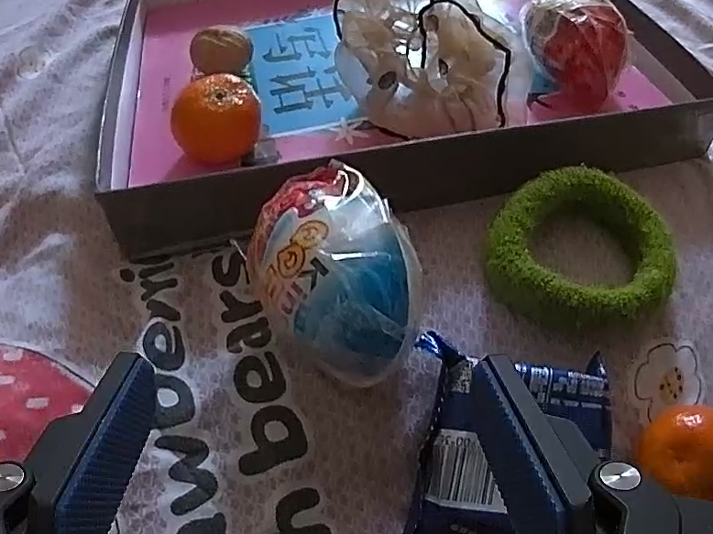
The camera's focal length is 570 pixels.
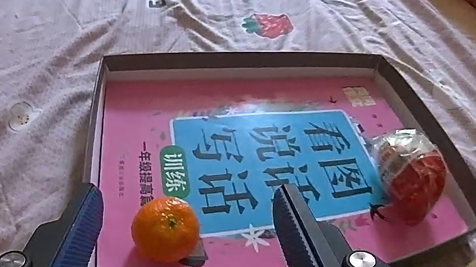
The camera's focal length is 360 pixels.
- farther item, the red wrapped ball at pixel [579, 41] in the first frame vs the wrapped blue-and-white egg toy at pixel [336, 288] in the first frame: the red wrapped ball
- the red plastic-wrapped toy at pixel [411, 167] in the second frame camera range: 0.219 metres
